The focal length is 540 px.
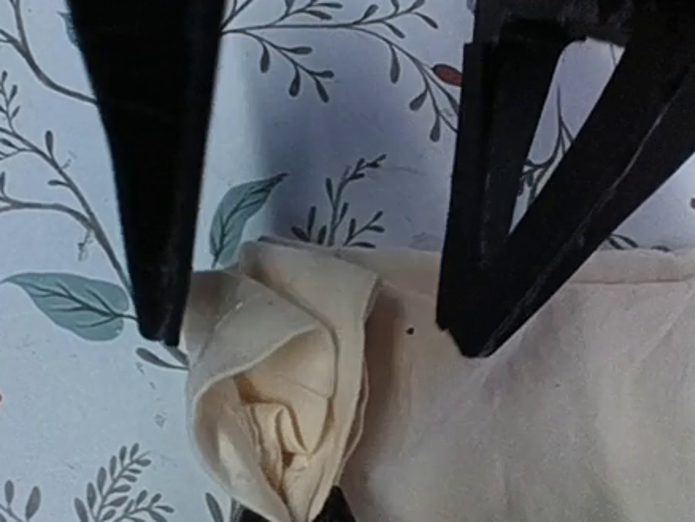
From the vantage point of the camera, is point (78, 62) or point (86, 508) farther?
point (78, 62)

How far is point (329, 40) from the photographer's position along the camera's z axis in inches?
6.01

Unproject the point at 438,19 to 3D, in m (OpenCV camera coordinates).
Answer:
(0.031, -0.078, 0.164)

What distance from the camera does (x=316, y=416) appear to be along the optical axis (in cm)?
9.5

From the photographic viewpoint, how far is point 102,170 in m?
0.127

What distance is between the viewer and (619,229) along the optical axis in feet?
0.502

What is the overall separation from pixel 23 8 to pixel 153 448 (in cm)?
13.9

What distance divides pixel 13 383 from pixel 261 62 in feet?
0.356

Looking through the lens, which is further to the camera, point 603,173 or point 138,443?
point 138,443

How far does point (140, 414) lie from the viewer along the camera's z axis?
112 mm

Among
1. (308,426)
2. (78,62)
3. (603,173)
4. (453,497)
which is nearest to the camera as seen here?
(603,173)

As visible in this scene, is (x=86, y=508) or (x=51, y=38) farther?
(x=51, y=38)

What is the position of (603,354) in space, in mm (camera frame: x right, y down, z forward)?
(68, 25, 132)

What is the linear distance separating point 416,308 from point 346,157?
0.046 meters

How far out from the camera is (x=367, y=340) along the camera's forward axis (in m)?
0.115

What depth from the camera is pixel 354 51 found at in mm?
153

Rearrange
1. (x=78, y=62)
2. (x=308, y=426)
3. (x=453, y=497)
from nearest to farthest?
(x=308, y=426) < (x=453, y=497) < (x=78, y=62)

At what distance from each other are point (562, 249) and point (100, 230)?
103mm

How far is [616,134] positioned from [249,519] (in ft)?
0.260

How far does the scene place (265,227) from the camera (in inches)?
5.17

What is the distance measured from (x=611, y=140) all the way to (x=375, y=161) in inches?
3.22

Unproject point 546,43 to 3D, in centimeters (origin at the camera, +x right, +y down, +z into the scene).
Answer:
(4.0, -4.2, 9.6)

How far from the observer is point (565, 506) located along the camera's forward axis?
4.74 inches
